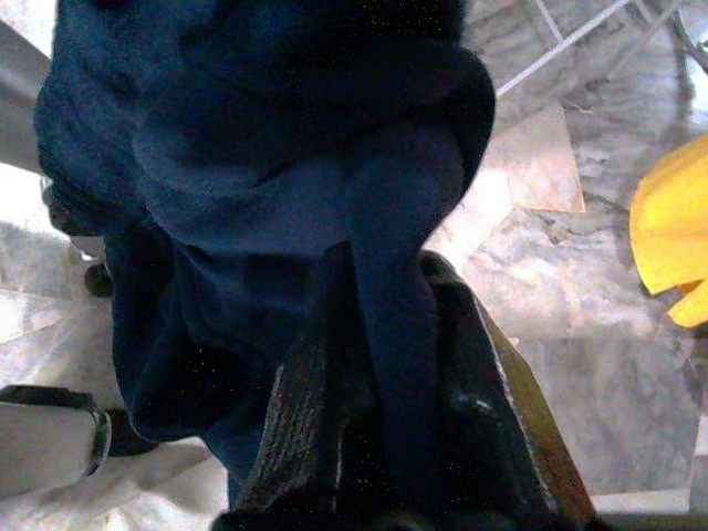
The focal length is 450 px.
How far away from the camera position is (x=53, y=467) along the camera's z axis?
0.35 metres

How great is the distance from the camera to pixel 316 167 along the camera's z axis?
0.08 meters

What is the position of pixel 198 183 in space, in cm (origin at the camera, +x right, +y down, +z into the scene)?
(-3.3, -1.7, 9.4)

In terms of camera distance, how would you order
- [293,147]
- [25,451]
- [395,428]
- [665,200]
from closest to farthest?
[395,428] < [293,147] < [25,451] < [665,200]

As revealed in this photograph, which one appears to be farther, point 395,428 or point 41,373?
point 41,373

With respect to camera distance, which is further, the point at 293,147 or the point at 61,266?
the point at 61,266

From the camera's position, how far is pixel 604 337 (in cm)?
94.4

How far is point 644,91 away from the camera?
1210 mm

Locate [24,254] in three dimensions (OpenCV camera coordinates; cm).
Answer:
(-54.2, -1.1, 73.8)

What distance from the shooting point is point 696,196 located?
32.04 inches

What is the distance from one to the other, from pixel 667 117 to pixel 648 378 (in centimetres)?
71.9

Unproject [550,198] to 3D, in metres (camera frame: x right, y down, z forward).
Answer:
(0.455, -0.145, 1.028)

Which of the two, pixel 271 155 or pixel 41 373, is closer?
pixel 271 155

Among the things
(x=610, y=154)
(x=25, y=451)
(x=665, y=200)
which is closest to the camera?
(x=25, y=451)

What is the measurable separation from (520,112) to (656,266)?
0.48 meters

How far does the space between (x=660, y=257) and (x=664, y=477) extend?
43.6 centimetres

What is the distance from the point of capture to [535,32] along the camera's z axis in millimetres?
1182

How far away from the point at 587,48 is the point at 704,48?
39.8 cm

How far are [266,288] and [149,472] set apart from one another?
703 millimetres

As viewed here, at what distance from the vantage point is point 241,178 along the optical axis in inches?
3.56

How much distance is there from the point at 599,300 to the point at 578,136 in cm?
41.9

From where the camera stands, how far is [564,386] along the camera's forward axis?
0.89 metres

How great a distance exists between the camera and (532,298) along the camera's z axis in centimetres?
93.4
